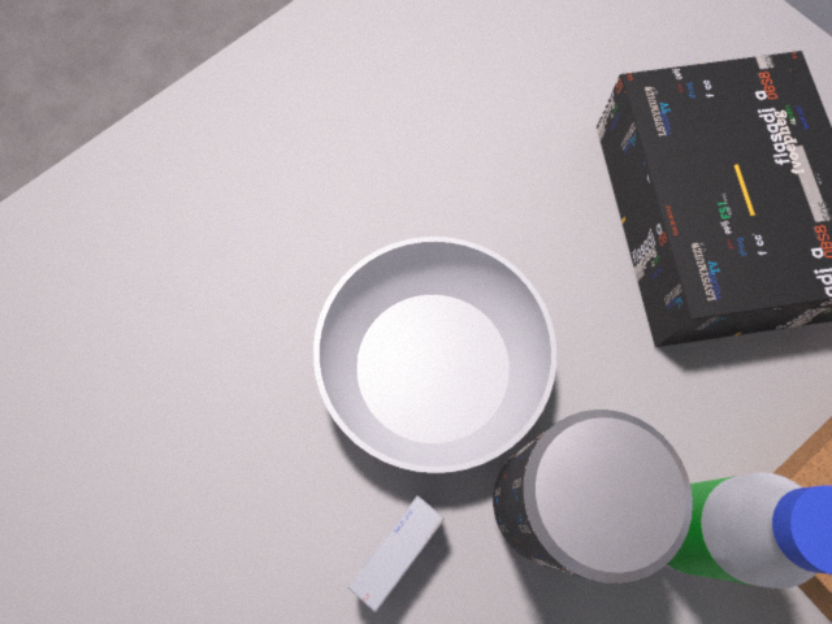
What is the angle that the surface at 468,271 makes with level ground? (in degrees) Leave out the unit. 67
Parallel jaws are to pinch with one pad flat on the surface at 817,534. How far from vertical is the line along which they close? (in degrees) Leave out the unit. 0
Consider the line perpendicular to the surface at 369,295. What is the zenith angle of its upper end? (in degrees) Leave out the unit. 63
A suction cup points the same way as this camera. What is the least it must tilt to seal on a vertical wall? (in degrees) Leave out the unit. 72
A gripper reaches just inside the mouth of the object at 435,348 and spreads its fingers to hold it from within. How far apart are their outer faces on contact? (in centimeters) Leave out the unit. 12.3
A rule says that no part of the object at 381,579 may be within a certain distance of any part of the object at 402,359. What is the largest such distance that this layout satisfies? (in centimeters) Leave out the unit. 1.2
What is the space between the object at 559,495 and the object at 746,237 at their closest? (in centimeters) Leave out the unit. 7.9
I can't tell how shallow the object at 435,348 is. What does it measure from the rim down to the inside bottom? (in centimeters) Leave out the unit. 4.3
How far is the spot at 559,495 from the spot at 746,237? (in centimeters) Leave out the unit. 19.6
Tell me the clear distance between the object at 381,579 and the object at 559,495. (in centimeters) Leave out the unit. 2.8
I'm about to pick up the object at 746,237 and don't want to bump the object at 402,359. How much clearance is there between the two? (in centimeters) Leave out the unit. 6.9
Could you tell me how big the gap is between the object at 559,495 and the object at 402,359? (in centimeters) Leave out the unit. 0.4
